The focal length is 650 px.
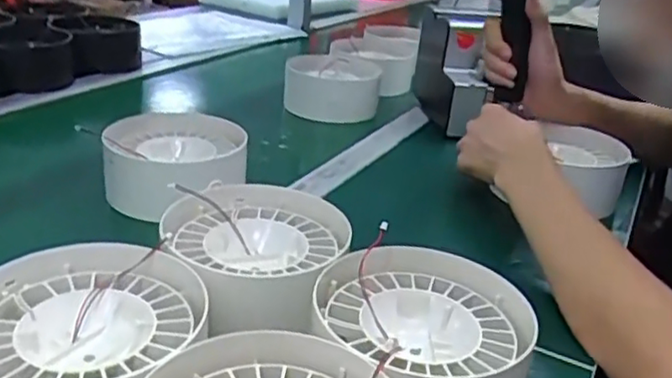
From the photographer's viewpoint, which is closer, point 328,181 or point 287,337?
point 287,337

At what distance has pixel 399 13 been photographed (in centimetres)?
167.5

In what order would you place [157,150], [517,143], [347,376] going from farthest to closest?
[157,150]
[517,143]
[347,376]

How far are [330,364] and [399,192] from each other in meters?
0.372

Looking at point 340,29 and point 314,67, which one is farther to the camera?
point 340,29

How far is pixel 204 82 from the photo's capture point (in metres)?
1.080

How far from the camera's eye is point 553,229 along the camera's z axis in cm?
53.4

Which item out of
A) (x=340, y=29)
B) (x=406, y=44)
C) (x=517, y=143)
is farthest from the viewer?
(x=340, y=29)

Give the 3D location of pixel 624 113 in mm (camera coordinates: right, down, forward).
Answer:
(359, -94, 814)

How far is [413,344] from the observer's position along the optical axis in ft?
1.446

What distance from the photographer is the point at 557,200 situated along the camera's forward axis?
54.2 cm

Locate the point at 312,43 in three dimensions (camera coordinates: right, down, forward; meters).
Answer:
(-0.051, -0.325, 1.459)

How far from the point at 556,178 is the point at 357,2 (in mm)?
1167

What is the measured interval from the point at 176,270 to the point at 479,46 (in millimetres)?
598

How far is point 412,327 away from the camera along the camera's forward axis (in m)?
0.464

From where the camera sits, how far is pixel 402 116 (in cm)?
101.0

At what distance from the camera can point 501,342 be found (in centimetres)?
41.7

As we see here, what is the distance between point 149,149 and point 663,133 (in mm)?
630

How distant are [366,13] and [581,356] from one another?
4.447ft

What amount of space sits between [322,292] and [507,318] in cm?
12.7

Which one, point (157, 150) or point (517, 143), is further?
point (157, 150)

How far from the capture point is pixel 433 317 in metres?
0.453

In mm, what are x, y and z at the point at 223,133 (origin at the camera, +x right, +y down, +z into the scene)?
(-121, -60, 709)
